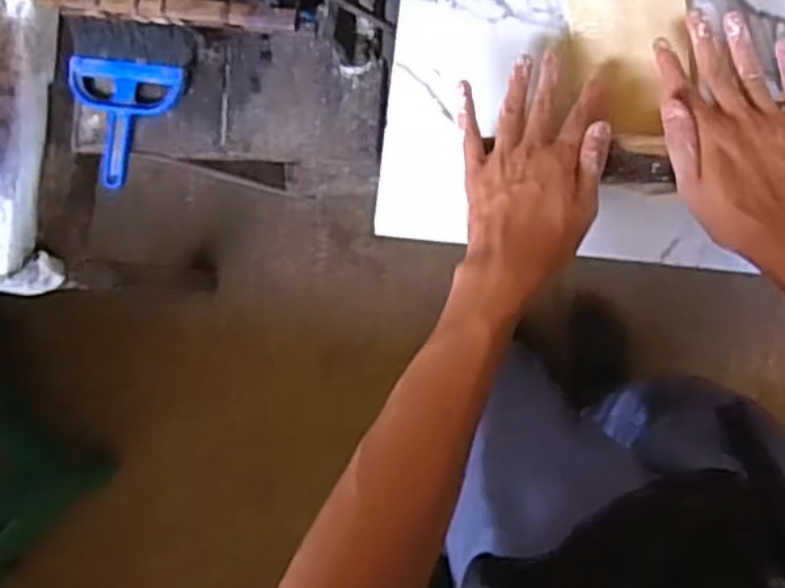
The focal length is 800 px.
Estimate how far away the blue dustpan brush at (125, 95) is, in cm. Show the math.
Edges: (116, 20), (116, 190)
Physical size parallel to the image plane ≈ 18.8 cm
Size in the image = 190 - 20 = 170 px
Depth = focal length × physical size / size in the image = 800 × 18.8 / 170 = 88.5 cm
